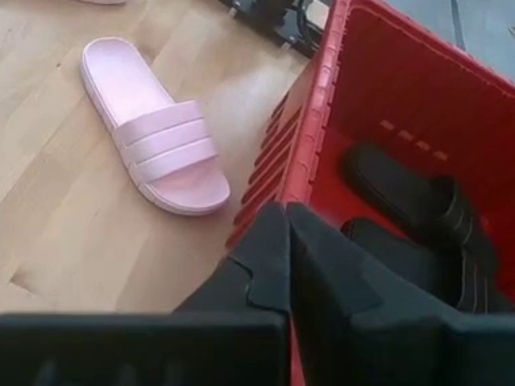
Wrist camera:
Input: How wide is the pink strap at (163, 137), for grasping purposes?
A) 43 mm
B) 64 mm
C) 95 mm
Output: C
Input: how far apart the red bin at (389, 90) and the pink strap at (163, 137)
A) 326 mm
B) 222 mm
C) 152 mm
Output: A
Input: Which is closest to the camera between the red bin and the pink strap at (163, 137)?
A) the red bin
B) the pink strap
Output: B
